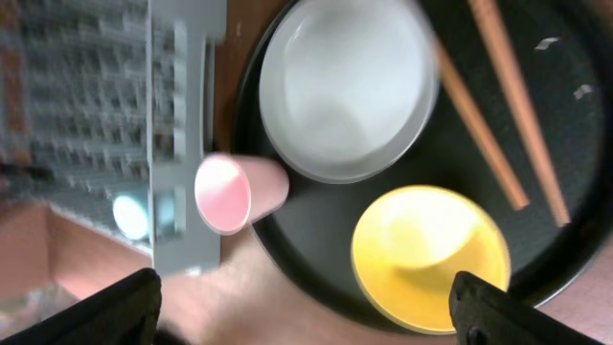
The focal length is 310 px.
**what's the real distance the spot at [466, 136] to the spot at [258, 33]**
The actual distance between the spot at [466, 136] and the spot at [258, 33] is close to 26.3 cm.

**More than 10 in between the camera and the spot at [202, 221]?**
yes

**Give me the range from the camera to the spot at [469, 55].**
The distance from the camera to the spot at [469, 55] is 25.8 cm.

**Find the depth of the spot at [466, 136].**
The spot at [466, 136] has a depth from the camera of 26.5 cm.

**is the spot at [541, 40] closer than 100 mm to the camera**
no

